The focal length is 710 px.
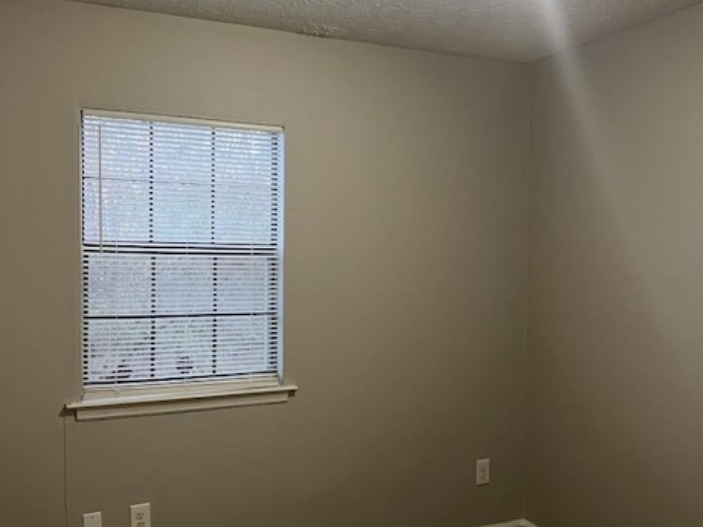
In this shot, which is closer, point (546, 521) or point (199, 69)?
point (199, 69)

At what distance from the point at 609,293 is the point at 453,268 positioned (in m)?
0.75

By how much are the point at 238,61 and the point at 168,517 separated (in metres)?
1.99

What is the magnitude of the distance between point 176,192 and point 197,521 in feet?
4.69

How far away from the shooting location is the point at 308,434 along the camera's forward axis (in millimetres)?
3269

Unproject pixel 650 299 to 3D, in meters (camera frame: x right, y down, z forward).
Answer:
(1.28, 0.15, 3.08)

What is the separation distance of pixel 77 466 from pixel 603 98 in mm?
2816

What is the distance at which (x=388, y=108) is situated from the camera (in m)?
3.43

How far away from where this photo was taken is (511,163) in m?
3.74

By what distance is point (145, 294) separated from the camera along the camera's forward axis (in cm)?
297

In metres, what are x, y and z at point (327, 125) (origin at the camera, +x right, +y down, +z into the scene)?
(-0.11, -0.64, 3.28)

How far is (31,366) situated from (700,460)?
8.79ft

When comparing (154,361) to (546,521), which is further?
(546,521)

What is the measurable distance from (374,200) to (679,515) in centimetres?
188

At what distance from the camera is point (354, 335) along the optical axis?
132 inches

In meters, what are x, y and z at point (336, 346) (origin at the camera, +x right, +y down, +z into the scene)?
(-0.07, 0.39, 3.32)

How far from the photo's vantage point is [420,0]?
2803 millimetres

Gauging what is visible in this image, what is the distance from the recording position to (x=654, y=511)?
3054mm

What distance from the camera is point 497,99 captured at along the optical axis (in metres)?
3.70

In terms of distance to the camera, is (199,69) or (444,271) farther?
(444,271)

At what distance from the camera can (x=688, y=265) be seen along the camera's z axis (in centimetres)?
291
